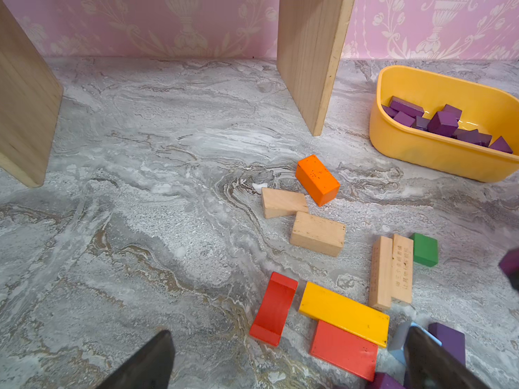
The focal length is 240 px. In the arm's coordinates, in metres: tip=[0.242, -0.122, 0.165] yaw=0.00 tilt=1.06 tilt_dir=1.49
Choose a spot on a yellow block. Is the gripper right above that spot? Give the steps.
Yellow block: at (324, 306)
Spot straight below the gripper: (269, 358)
Offset right in the picture ≈ 0.053 m
Offset up in the picture ≈ 0.043 m
Picture right, in the arm's axes = (cos(yaw), sin(yaw)) = (cos(0.00), sin(0.00)) = (1.000, 0.000)
Picture up, in the arm's axes = (-sin(yaw), cos(yaw)) = (0.000, 1.000)
Move = offset right × picture right + offset up × picture up = 0.053 × (1.000, 0.000) + 0.043 × (0.000, 1.000) = (0.053, 0.043) m
Goal = tip + move = (0.242, -0.122) + (0.053, 0.043) = (0.295, -0.079) m
Length of the move = √(0.053² + 0.043²) = 0.068 m
Lined up (within 0.02 m)? 0.068 ≥ 0.02, so no
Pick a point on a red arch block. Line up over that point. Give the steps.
Red arch block: at (266, 330)
Spot straight below the gripper: (269, 358)
Offset right in the picture ≈ -0.005 m
Offset up in the picture ≈ 0.020 m
Picture right, in the arm's axes = (cos(yaw), sin(yaw)) = (cos(0.00), sin(0.00)) = (1.000, 0.000)
Picture up, in the arm's axes = (-sin(yaw), cos(yaw)) = (0.000, 1.000)
Move = offset right × picture right + offset up × picture up = -0.005 × (1.000, 0.000) + 0.020 × (0.000, 1.000) = (-0.005, 0.020) m
Goal = tip + move = (0.242, -0.122) + (-0.005, 0.020) = (0.237, -0.102) m
Length of the move = √((-0.005)² + 0.020²) = 0.021 m
Lined up already (within 0.02 m)? 0.021 ≥ 0.02, so no
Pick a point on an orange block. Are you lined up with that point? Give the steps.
Orange block: at (319, 182)
Spot straight below the gripper: (269, 358)
Offset right in the picture ≈ 0.056 m
Offset up in the picture ≈ 0.182 m
Picture right, in the arm's axes = (cos(yaw), sin(yaw)) = (cos(0.00), sin(0.00)) = (1.000, 0.000)
Picture up, in the arm's axes = (-sin(yaw), cos(yaw)) = (0.000, 1.000)
Move = offset right × picture right + offset up × picture up = 0.056 × (1.000, 0.000) + 0.182 × (0.000, 1.000) = (0.056, 0.182) m
Goal = tip + move = (0.242, -0.122) + (0.056, 0.182) = (0.298, 0.060) m
Length of the move = √(0.056² + 0.182²) = 0.190 m
Lined up (within 0.02 m)? 0.190 ≥ 0.02, so no
